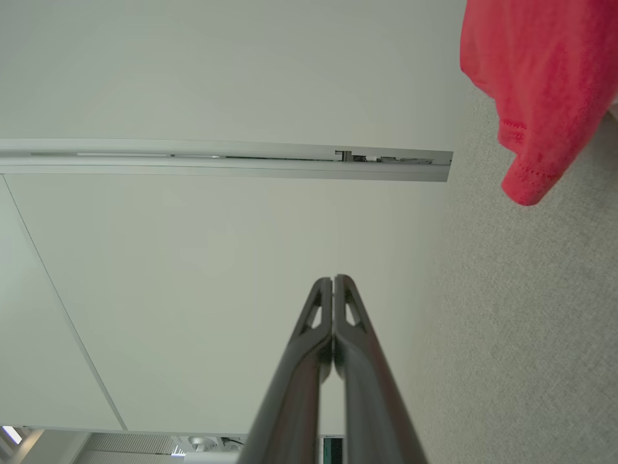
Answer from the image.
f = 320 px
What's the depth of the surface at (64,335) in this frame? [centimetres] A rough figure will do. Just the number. 97
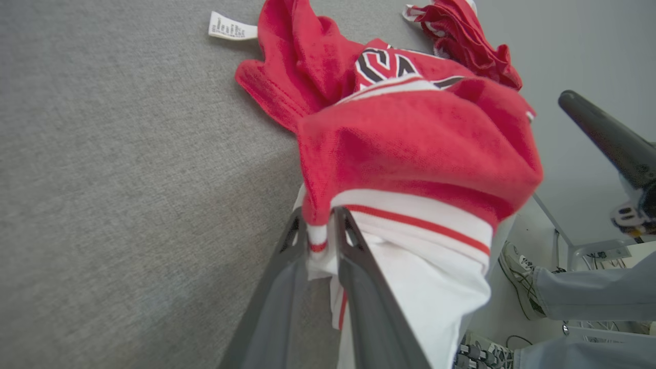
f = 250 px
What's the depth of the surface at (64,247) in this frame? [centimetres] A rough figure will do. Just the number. 9
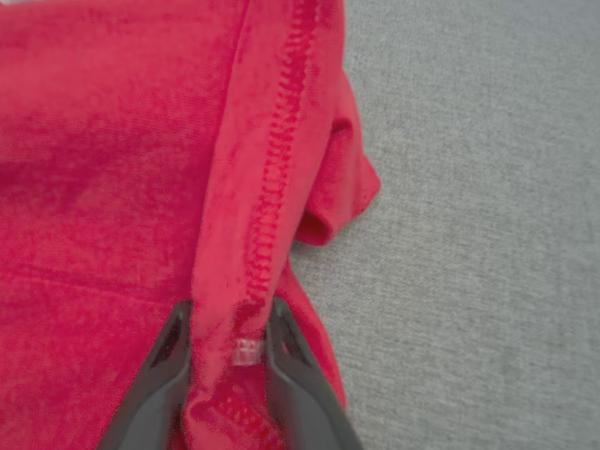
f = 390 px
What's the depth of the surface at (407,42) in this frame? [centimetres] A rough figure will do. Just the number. 19
